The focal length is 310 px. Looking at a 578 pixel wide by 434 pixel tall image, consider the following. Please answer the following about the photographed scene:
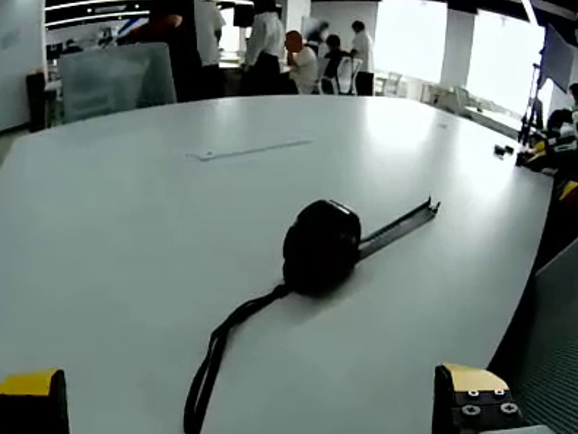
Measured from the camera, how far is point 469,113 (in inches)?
160.61

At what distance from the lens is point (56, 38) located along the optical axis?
4102 millimetres

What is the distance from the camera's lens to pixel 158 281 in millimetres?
300

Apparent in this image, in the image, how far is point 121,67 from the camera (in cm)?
103.8

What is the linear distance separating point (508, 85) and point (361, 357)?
637.0 cm

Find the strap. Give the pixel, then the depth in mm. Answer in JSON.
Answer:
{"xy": [215, 355], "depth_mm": 230}

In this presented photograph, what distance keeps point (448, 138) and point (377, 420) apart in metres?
1.055

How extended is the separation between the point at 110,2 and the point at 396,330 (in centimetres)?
753.1

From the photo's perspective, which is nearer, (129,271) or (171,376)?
(171,376)

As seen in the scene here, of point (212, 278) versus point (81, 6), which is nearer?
point (212, 278)

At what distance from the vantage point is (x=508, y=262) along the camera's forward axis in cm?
38.2

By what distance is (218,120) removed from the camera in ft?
2.817

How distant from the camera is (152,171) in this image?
0.528 metres

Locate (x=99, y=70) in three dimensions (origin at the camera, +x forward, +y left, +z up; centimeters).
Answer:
(99.0, 76.1, 60.6)

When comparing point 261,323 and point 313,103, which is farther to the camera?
point 313,103

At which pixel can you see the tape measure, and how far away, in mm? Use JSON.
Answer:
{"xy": [320, 244], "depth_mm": 295}

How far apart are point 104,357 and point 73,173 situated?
1.489 feet

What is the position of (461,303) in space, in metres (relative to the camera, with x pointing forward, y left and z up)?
(0.309, -0.202, -0.098)

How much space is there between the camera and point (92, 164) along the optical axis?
1.784 ft
